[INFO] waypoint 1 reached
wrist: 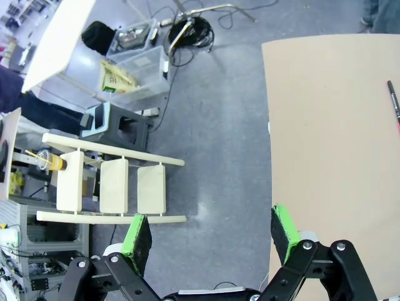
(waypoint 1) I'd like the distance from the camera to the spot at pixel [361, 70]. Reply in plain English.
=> Estimated at 0.39 metres.
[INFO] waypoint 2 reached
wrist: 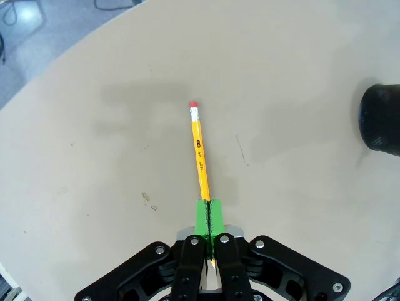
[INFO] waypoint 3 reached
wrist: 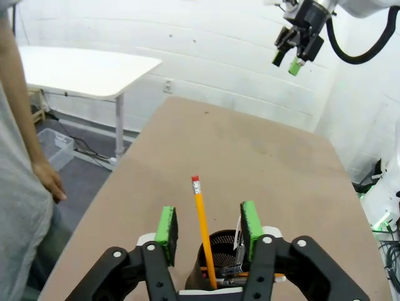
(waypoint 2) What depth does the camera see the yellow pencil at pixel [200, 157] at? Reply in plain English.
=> Roughly 0.20 metres from the viewpoint.
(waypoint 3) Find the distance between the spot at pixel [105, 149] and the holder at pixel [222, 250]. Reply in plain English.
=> Around 1.81 metres.
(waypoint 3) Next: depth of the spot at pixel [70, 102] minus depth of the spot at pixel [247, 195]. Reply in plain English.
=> Around 1.54 metres deeper.
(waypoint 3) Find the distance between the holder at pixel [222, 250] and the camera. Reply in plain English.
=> It's 0.25 metres away.
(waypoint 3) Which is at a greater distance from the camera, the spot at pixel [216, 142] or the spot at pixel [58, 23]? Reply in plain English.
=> The spot at pixel [58, 23] is farther.
